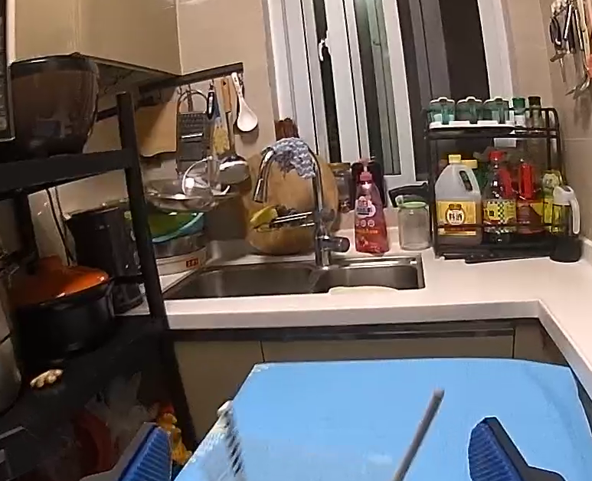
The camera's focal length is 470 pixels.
(1) camera to point [335, 96] distance pls
Solution: ~154.0 cm
(2) camera to point [314, 8] distance pls
Solution: ~149.8 cm
(3) camera to point [541, 0] distance pls
Solution: ~119.2 cm
(4) camera to point [102, 325] distance pls
Solution: ~87.8 cm
(5) camera to point [7, 257] distance pls
Solution: ~67.7 cm
